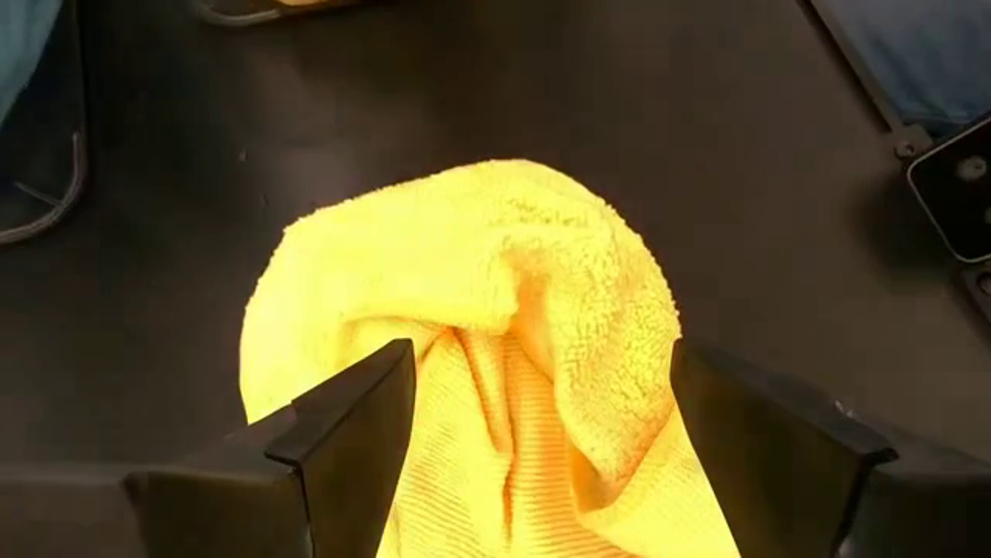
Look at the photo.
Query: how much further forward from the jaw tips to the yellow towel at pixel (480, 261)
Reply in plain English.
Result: About 0.037 m, forward only.
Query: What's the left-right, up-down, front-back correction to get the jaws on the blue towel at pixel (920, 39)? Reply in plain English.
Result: Roughly 0.175 m to the right, 0.082 m up and 0.147 m forward.
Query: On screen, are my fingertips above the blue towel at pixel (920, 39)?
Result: No.
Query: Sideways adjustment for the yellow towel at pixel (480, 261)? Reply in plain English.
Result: Best guess: 0.016 m to the left.
